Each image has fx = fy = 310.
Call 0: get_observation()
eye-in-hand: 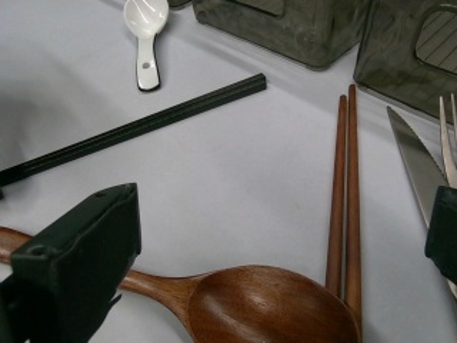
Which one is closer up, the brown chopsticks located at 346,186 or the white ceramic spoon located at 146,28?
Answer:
the brown chopsticks
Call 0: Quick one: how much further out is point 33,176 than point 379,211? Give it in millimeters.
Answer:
52 mm
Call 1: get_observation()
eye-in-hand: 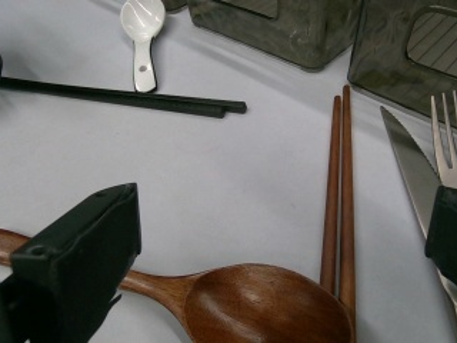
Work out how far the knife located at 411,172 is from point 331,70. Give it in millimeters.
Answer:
103 mm
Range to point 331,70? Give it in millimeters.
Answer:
226 mm
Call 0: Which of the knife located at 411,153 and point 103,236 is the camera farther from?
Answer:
the knife located at 411,153
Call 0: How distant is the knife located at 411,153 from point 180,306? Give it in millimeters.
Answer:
142 mm
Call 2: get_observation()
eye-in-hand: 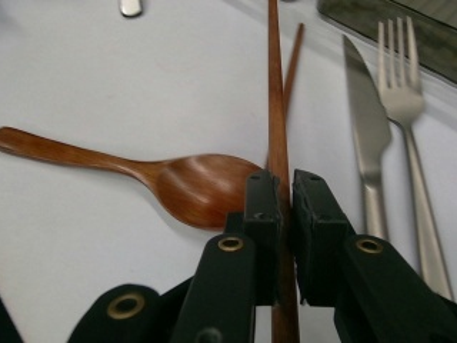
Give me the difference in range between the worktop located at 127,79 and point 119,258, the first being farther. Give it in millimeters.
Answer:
65 mm
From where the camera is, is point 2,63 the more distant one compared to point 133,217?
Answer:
yep
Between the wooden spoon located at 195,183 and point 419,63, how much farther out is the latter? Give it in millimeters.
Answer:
31 mm
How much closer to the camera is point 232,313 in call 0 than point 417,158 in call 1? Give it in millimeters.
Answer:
40 mm
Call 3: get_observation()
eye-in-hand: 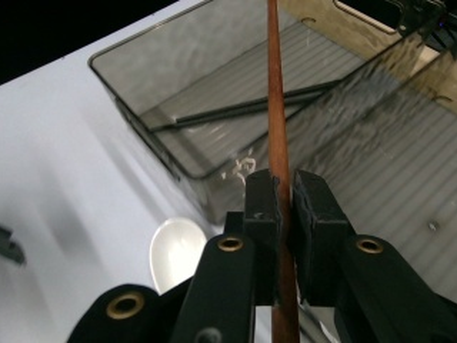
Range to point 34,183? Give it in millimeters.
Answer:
291 mm
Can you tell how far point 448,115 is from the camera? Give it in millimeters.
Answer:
277 mm
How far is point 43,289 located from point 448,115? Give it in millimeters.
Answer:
373 mm
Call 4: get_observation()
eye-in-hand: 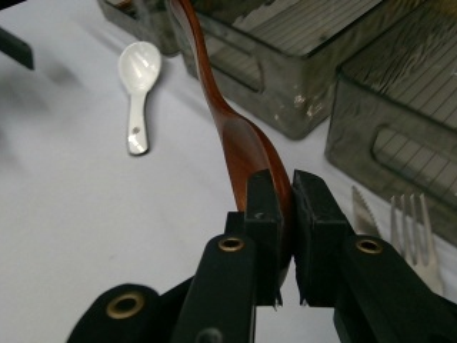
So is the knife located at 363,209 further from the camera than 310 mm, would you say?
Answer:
nope
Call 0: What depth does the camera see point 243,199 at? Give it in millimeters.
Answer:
165 mm
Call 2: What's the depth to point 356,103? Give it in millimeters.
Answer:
183 mm
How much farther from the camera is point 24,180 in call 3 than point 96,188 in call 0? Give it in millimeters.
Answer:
109 mm
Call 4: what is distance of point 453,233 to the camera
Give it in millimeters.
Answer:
168 mm
